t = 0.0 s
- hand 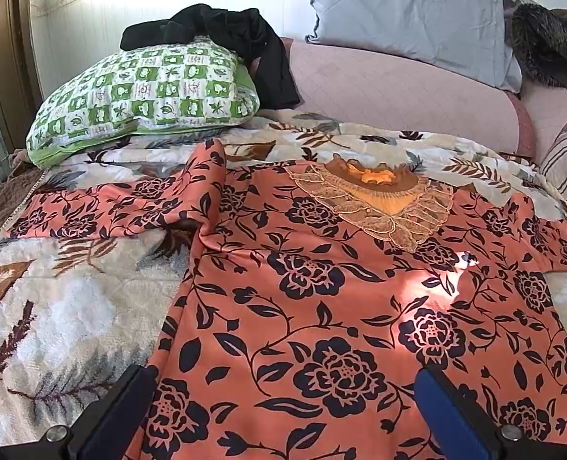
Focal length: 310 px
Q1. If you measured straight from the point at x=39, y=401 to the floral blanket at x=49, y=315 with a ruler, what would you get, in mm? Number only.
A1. 100

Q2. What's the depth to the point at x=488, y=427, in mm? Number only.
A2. 58

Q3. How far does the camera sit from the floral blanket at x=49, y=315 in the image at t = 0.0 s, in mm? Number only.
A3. 253

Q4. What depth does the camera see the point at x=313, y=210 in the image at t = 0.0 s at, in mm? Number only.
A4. 413

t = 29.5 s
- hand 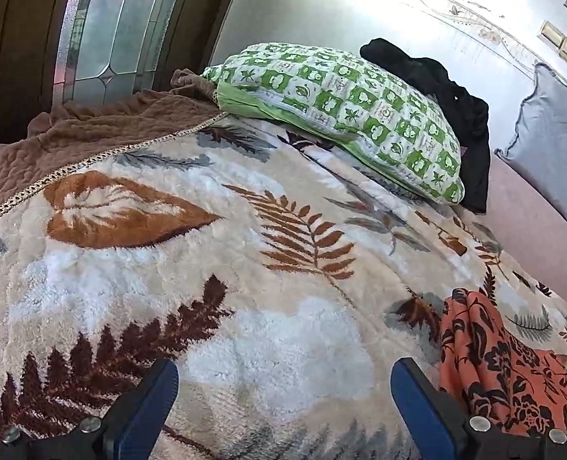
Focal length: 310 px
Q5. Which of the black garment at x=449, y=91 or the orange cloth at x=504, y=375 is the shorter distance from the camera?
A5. orange cloth

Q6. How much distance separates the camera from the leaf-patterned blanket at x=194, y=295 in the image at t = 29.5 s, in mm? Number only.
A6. 203

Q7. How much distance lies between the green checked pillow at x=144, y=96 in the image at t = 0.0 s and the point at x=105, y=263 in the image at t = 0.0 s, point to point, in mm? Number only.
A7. 354

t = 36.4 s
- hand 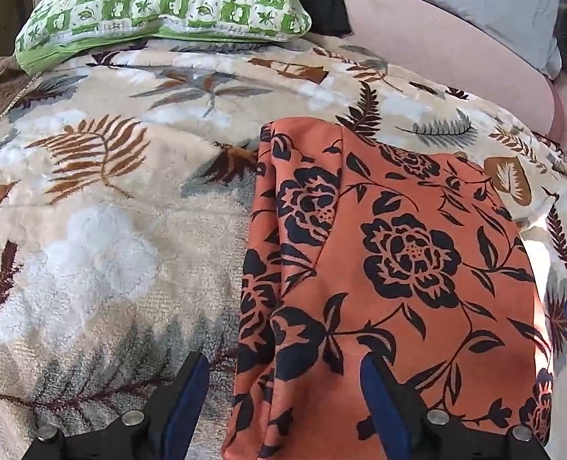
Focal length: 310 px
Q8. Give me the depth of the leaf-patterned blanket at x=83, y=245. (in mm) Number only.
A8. 175

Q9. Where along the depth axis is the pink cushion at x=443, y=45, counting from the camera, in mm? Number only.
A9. 513

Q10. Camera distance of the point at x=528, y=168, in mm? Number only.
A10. 454

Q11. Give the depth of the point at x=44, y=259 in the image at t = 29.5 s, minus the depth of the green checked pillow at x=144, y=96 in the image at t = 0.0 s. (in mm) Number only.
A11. -327

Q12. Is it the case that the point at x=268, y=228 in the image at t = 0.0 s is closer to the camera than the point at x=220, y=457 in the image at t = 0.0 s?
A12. No

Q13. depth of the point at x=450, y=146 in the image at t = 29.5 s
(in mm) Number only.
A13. 495

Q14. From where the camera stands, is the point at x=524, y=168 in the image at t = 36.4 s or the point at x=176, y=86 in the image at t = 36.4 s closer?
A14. point at x=176, y=86 in the image at t = 36.4 s

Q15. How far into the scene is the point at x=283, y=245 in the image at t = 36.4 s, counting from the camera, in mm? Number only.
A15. 166

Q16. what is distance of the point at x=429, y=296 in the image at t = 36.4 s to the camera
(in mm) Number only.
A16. 163

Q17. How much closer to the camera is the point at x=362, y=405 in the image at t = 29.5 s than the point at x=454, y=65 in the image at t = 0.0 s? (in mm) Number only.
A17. 480

